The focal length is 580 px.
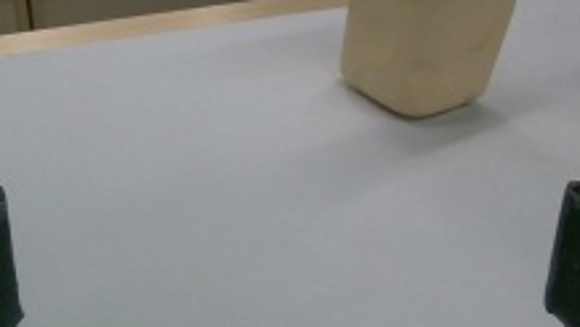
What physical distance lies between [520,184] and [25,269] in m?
0.263

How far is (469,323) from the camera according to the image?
0.243 meters

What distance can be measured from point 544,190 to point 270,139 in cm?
15.4

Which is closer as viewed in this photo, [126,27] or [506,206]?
[506,206]

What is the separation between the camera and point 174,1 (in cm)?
168.6

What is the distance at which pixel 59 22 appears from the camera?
1.507 m

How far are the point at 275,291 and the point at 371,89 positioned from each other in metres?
0.190

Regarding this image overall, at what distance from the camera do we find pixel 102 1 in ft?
5.089

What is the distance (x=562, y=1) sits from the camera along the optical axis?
0.658m

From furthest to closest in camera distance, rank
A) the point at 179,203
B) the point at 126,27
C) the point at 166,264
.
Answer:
the point at 126,27 > the point at 179,203 > the point at 166,264

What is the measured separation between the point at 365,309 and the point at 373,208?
0.071 metres

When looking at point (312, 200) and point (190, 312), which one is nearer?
point (190, 312)

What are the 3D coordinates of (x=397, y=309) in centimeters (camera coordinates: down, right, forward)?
(6.0, 4.3, 24.4)

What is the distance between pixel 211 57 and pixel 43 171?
0.596 feet

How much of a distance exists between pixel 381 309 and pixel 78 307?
12.3 cm

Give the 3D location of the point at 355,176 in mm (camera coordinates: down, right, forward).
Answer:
(7, 35, 323)

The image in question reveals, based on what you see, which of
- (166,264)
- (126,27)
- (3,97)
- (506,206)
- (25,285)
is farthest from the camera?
(126,27)

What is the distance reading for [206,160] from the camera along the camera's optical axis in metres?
0.317

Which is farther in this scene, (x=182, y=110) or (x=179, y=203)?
(x=182, y=110)

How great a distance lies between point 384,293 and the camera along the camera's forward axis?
25.0 centimetres

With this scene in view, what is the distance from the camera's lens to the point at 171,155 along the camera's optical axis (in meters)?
0.317

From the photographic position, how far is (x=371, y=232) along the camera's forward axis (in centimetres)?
28.4

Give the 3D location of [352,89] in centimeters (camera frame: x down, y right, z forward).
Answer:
(-5.2, 4.2, 41.5)
